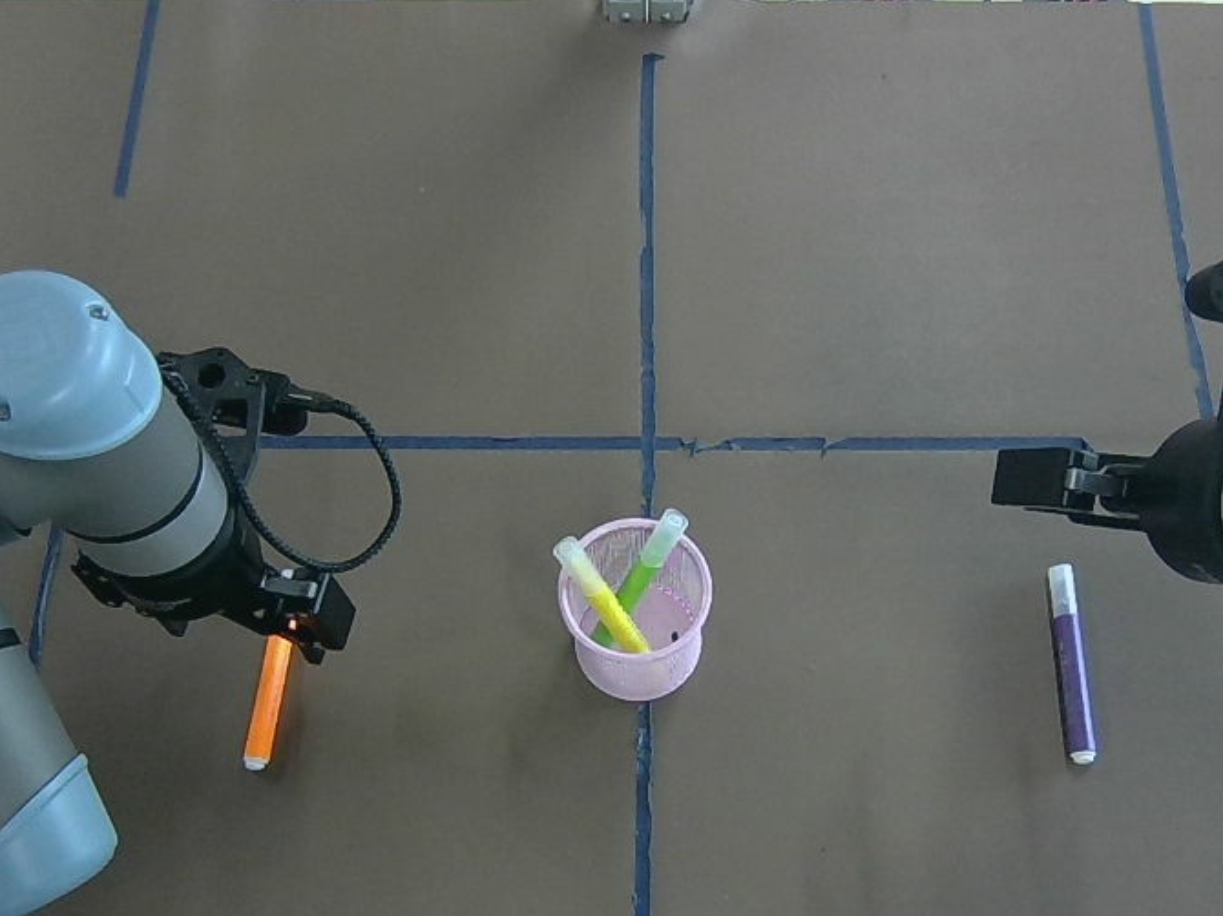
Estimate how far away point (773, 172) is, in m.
0.982
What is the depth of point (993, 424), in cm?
90.2
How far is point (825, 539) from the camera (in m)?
0.869
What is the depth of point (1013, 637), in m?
0.850
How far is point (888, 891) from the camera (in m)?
0.790
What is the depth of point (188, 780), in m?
0.813
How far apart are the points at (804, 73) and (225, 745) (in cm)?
67.5
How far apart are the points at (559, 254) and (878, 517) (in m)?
0.310
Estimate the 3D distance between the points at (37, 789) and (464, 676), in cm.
34.1
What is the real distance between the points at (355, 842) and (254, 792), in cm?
7.4
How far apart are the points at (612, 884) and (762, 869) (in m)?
0.094
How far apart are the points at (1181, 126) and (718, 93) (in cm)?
36.4
